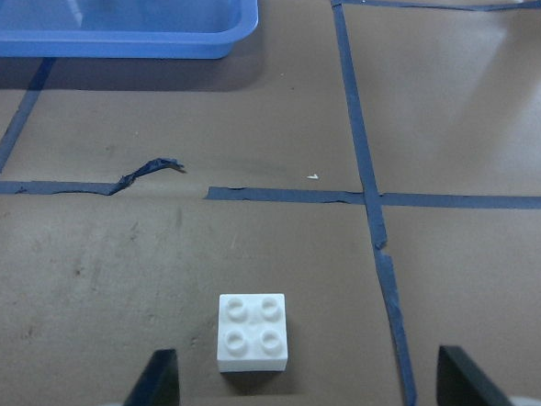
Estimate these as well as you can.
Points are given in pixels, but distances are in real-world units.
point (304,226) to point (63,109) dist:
19.2 cm.
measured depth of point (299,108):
31.9 cm.
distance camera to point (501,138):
31.2 cm.
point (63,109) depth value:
30.5 cm.
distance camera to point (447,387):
13.6 cm.
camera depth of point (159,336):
21.3 cm.
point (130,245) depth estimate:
24.3 cm.
